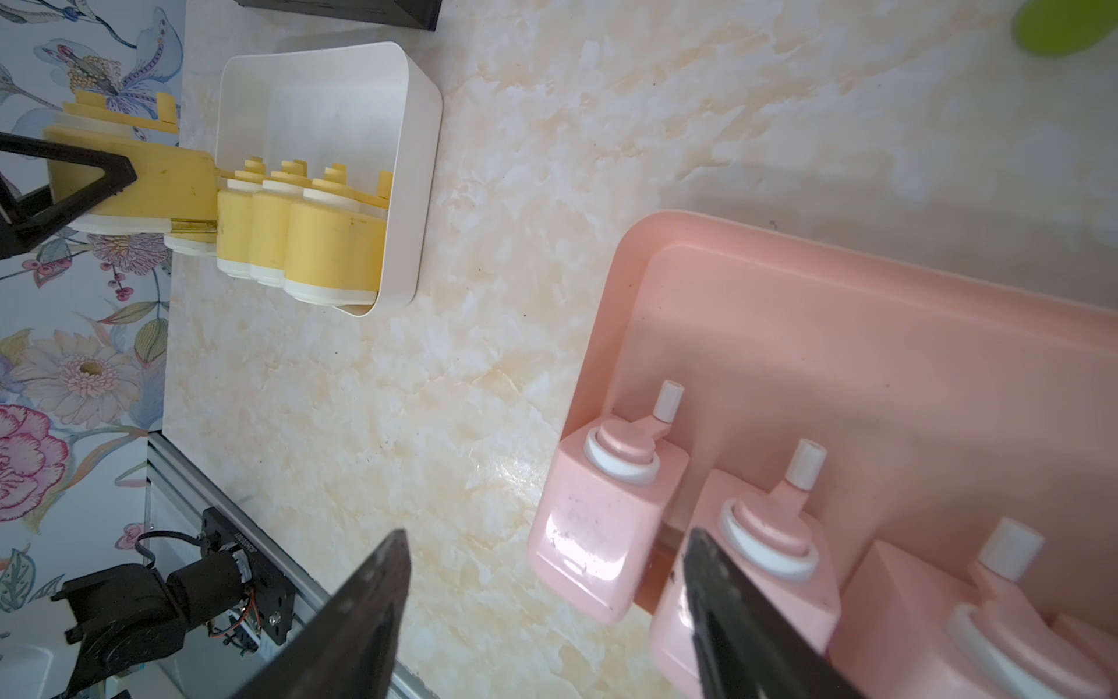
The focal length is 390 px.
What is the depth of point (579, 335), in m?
0.258
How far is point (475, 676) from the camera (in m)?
0.312
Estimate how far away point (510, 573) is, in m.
0.291
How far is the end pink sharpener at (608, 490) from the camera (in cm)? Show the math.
Real size ≈ 5.2 cm
Endpoints: (550, 467), (664, 513)
Size in pixels = √((664 − 550)² + (513 − 467)²) = 123 px
Distance = focal length × real size / size in pixels = 390 × 5.2 / 123 = 16.5 cm
